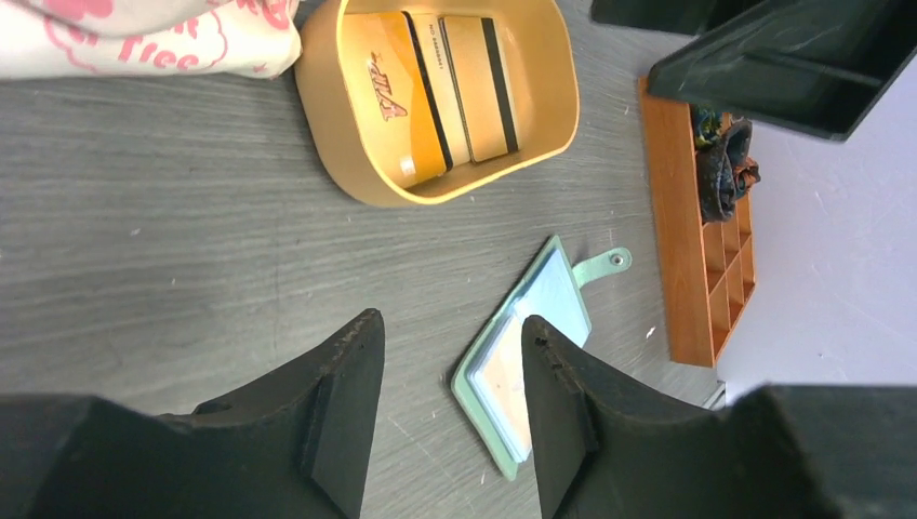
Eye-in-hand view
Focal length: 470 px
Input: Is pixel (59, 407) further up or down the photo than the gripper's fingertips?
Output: Pixel (59, 407) is further down in the photo.
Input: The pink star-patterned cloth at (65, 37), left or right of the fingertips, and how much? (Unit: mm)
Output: 103 millimetres to the left, approximately.
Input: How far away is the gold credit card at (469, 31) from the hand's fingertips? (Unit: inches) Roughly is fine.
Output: Looks like 8 inches.
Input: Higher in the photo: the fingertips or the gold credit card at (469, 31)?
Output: The gold credit card at (469, 31) is higher in the photo.
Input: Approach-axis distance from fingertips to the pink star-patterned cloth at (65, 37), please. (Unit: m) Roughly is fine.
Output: The pink star-patterned cloth at (65, 37) is 0.04 metres ahead.
